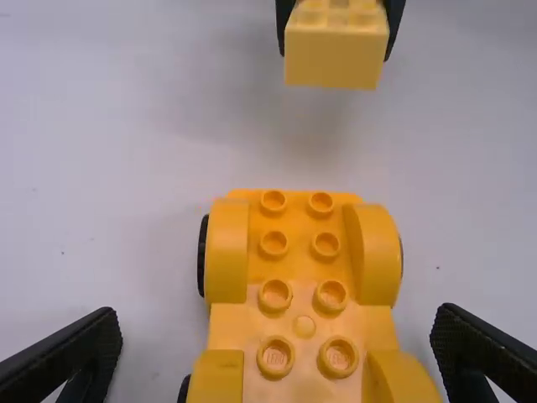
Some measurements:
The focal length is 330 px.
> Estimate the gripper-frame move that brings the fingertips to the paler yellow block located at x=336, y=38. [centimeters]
To get to the paler yellow block located at x=336, y=38: 1.9 centimetres right, 7.5 centimetres up and 4.5 centimetres forward.
